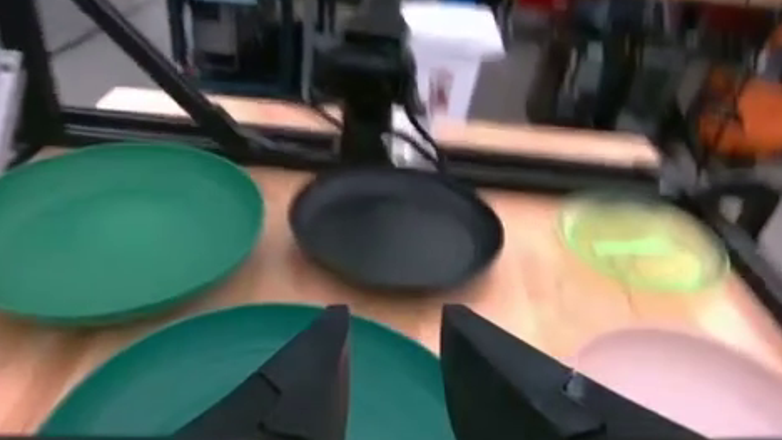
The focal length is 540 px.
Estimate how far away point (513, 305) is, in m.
0.445
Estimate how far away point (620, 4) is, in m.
3.041
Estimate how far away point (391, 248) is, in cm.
48.8
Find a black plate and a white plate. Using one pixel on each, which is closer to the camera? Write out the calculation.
Black plate: pixel (401, 231), depth ≈ 50.9 cm
White plate: pixel (684, 377), depth ≈ 39.3 cm
Comparison: 39.3 < 50.9
Closer: white plate
